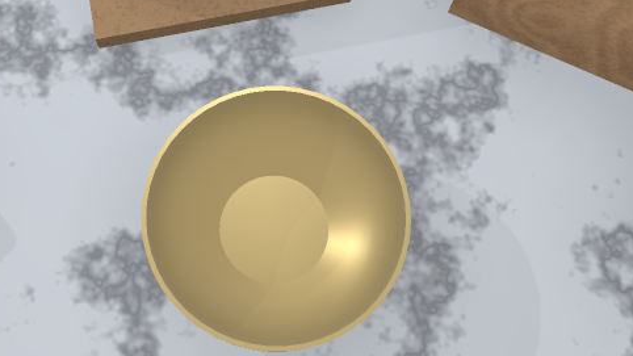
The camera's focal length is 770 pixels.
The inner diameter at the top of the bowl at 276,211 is 8.1 cm.
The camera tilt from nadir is 16°.
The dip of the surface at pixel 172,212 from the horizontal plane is 46°.
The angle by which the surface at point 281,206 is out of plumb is 90°.
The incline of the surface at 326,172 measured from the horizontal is 31°.
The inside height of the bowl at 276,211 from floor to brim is 2.7 cm.
